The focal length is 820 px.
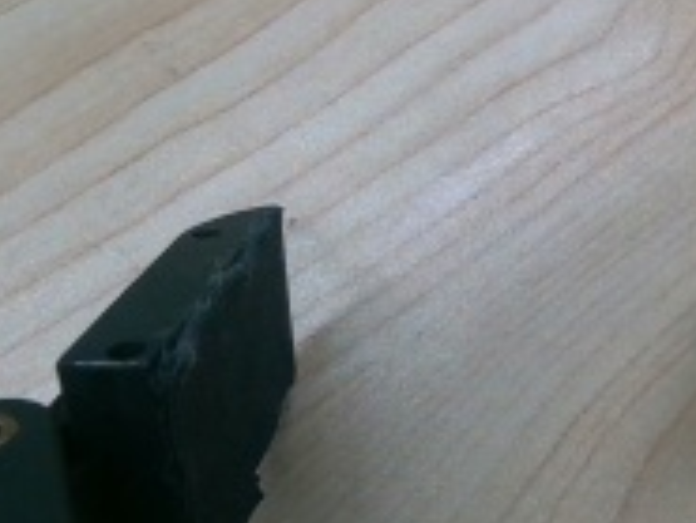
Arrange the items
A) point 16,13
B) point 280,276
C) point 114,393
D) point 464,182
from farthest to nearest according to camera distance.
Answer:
point 16,13 → point 464,182 → point 280,276 → point 114,393

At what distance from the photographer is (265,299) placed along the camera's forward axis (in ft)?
0.295

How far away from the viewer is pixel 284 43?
0.133m

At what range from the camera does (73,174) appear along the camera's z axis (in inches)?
4.97

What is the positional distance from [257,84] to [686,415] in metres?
0.080

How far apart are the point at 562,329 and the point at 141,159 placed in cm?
6.6

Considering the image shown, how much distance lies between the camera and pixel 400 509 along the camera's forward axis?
97mm

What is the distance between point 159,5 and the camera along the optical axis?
0.140 meters

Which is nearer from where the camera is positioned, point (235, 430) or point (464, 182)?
point (235, 430)

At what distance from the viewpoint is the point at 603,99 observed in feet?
0.394

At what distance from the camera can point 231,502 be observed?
0.078m

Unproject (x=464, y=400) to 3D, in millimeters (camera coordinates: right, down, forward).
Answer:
(15, 18, 102)

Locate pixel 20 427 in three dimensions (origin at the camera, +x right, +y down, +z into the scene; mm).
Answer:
(-25, 13, 69)

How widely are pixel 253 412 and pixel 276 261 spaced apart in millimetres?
18

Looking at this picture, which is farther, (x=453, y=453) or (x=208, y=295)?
(x=453, y=453)

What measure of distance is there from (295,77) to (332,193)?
22mm

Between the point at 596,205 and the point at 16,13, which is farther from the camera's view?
the point at 16,13

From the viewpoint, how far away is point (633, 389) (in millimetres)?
99

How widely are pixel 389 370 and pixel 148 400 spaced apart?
4.3 cm

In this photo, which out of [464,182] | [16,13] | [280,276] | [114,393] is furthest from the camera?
[16,13]

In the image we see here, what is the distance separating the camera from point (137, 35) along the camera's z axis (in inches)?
5.42

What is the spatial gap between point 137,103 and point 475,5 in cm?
5.5

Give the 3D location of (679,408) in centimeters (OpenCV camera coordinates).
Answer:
(4.1, 1.8, 9.7)
